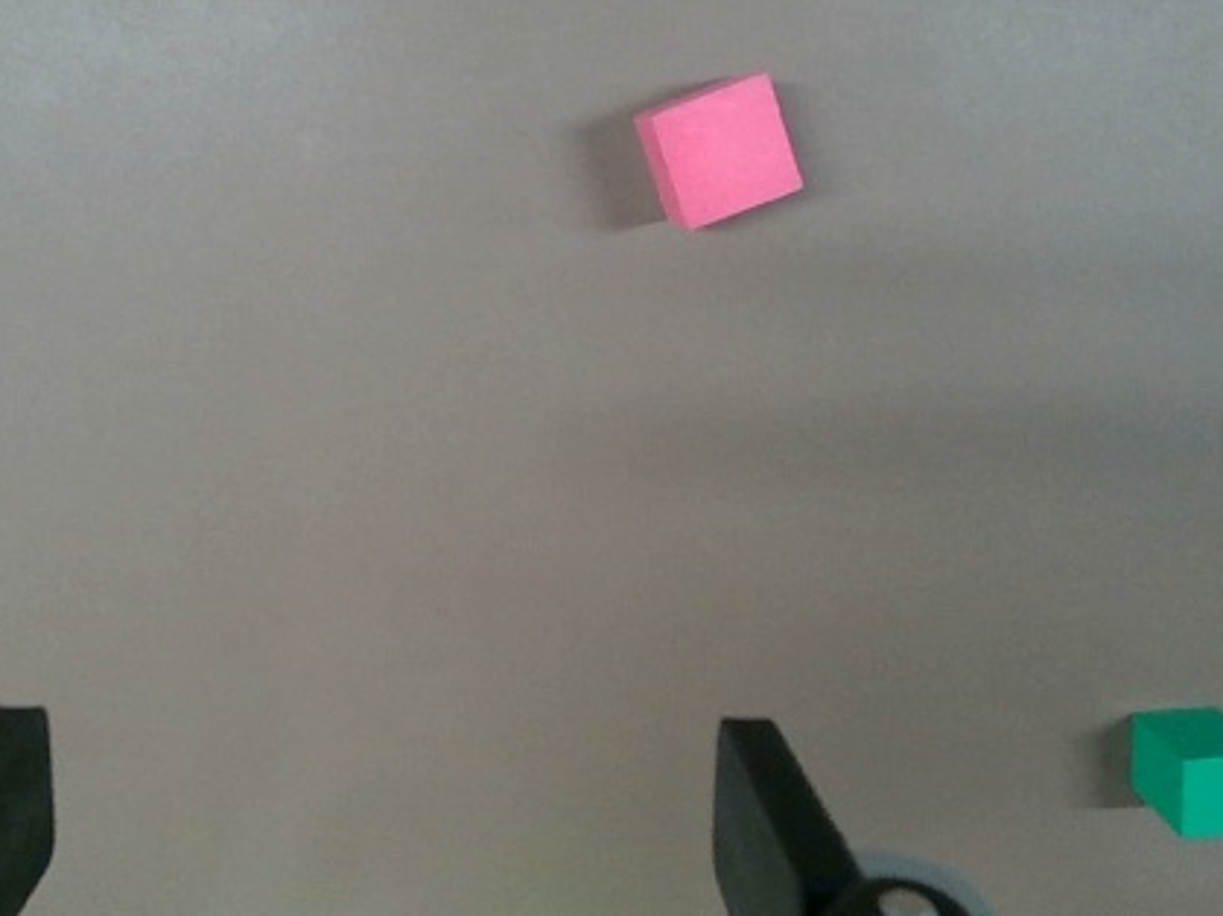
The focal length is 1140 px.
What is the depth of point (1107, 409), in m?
0.625
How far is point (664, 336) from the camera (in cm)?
62.3
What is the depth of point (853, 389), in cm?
62.7
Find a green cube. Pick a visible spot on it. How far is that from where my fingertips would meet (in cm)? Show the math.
Where the fingertips would meet: at (384, 781), depth ≈ 16.4 cm
Green cube: at (1201, 771), depth ≈ 61.8 cm
Forward = object depth − fingertip depth = 61.8 − 16.4 = 45.4 cm
Right of the fingertips ≈ 42.1 cm
Down from the fingertips ≈ 16.8 cm
Total distance = √(forward² + right² + down²) = √(45.4² + 42.1² + 16.8²) = 64.2 cm
